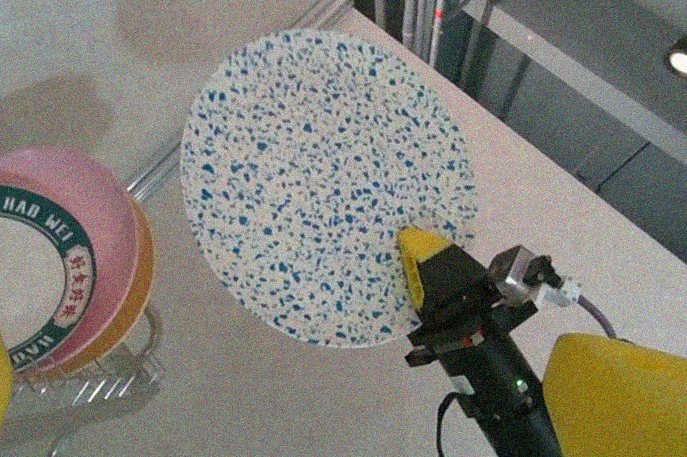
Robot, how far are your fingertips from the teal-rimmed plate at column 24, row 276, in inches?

16.0

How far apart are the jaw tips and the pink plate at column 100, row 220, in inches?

16.0

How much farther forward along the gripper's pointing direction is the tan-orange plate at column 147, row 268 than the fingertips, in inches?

12.3

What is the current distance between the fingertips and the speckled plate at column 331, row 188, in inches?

13.4

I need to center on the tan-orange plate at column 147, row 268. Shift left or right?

left

